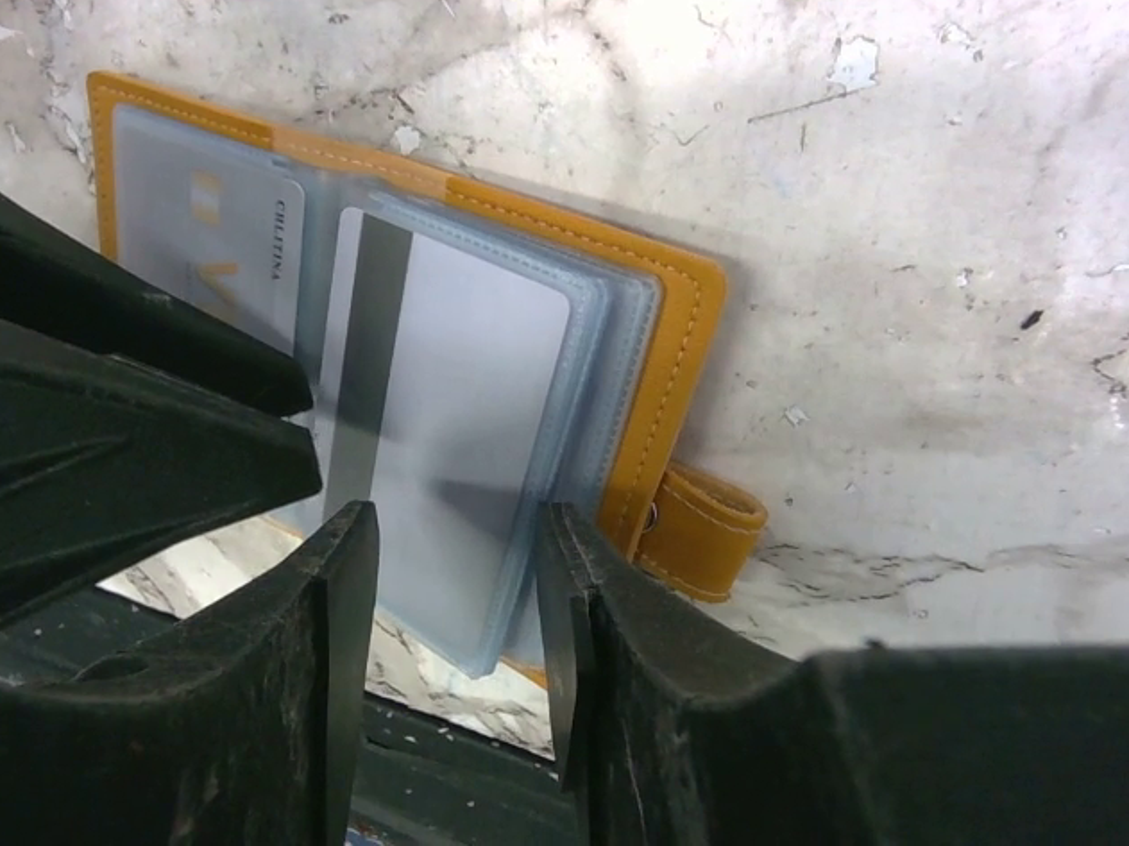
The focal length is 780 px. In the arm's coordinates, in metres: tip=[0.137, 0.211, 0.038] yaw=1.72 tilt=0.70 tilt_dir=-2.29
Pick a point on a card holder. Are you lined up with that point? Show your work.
Card holder: at (648, 299)
Going straight down, the gripper lands at: (488, 493)
Offset right in the picture ≈ 0.028 m
Offset up in the picture ≈ 0.041 m
Picture right, in the arm's axes = (cos(yaw), sin(yaw)) = (cos(1.72), sin(1.72)) = (-0.149, 0.989)
Picture up, in the arm's axes = (-sin(yaw), cos(yaw)) = (-0.989, -0.149)
Move = offset right * picture right + offset up * picture up = 0.028 * (-0.149, 0.989) + 0.041 * (-0.989, -0.149) = (-0.045, 0.022) m
Goal = tip + move = (0.137, 0.211) + (-0.045, 0.022) = (0.092, 0.233) m
Length of the move = sqrt((-0.045)^2 + 0.022^2) = 0.050 m
Lined up (within 0.02 m)? 0.050 >= 0.02, so no
